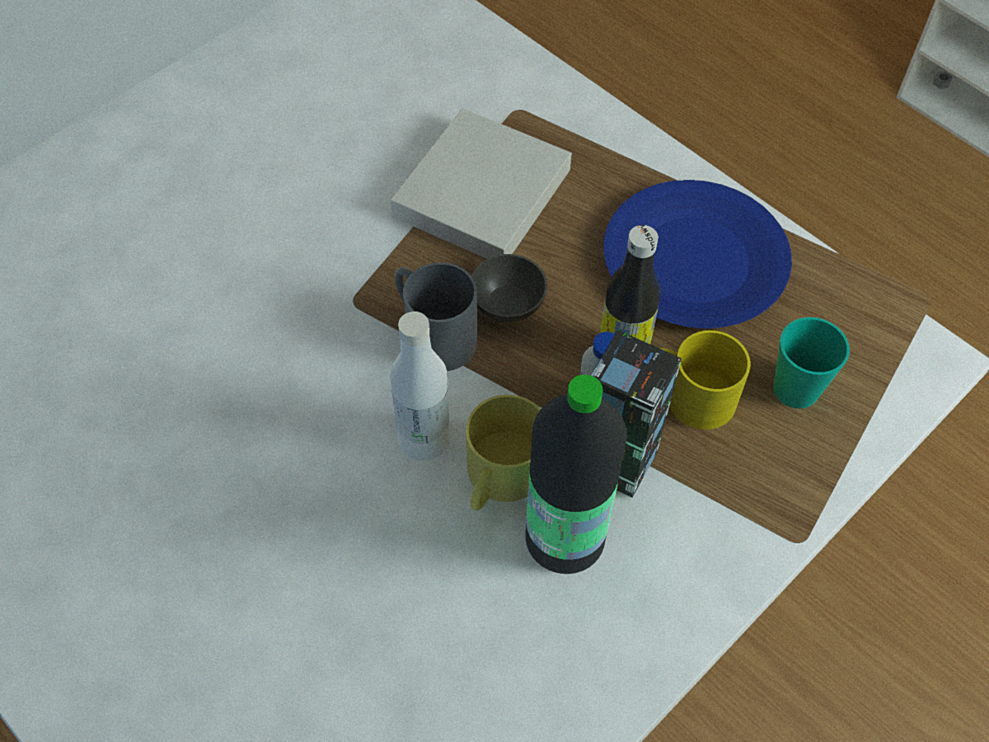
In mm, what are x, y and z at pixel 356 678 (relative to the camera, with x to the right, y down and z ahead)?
(-142, 315, 1199)

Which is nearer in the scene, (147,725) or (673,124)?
(147,725)

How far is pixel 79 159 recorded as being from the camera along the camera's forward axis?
1574 millimetres

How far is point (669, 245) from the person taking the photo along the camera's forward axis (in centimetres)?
149.5

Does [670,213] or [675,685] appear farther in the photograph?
[670,213]

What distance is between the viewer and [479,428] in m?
1.314

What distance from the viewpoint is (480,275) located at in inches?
56.67

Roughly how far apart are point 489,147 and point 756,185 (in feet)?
4.541

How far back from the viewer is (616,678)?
1200mm

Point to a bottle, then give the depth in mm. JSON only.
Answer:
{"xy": [419, 392], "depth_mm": 1211}

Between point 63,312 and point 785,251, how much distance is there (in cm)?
90.1

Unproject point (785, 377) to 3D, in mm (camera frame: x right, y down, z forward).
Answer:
(330, 7, 1327)

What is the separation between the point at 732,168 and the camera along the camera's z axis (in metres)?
2.794

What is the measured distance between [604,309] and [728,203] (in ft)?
1.010

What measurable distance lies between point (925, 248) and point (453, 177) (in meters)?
1.551

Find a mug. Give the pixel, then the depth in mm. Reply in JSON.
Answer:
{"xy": [502, 444], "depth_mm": 1340}

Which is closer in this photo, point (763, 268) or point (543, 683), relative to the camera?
point (543, 683)

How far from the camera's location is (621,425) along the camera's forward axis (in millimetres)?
1081

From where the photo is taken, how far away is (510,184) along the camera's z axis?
1508 millimetres
